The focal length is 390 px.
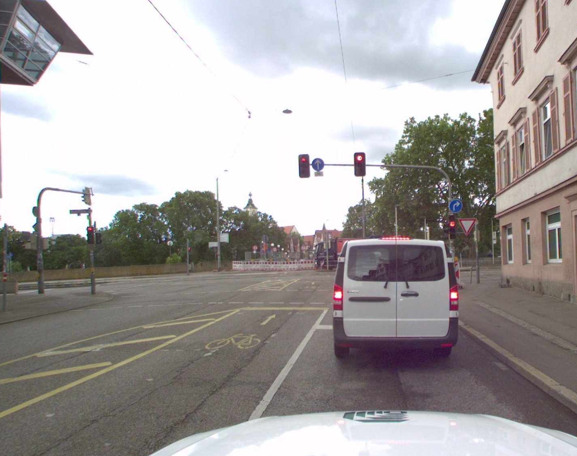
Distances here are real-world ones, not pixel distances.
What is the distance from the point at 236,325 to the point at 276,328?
103 cm

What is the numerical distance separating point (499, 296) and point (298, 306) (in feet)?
23.2

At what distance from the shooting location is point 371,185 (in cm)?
4539

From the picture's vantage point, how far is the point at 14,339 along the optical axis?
30.9 feet

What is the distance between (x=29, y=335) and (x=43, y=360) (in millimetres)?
3407

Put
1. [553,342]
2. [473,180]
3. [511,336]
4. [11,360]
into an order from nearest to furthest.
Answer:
[553,342], [511,336], [11,360], [473,180]

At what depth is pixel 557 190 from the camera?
11.0 m

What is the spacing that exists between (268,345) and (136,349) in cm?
227

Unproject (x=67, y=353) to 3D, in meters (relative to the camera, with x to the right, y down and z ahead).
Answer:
(-3.63, 2.14, 7.44)

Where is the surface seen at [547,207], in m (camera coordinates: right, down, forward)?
(8.78, -0.75, 11.89)

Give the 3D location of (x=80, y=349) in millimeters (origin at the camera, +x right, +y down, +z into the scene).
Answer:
(-3568, 2166, 7760)

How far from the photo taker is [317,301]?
1354 centimetres

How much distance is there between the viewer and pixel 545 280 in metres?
12.0

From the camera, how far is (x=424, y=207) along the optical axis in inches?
1585

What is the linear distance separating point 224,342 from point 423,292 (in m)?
4.05

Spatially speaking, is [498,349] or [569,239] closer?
[498,349]

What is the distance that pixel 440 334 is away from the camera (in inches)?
203

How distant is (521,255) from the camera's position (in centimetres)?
1452

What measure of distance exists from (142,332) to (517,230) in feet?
46.5

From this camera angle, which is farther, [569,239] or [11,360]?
[569,239]

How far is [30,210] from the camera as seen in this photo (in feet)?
79.7

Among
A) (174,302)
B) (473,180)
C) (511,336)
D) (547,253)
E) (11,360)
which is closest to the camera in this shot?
(511,336)

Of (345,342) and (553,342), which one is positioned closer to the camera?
(345,342)
